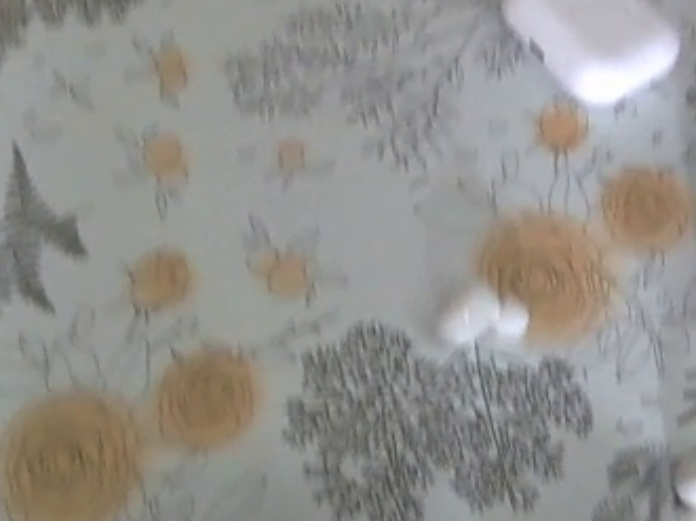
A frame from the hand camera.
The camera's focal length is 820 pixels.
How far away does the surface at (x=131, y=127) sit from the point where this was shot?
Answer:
275 millimetres
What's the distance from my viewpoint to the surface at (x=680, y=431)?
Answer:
235 millimetres
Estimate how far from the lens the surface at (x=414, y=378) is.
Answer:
243 millimetres
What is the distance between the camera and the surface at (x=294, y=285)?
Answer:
253 millimetres
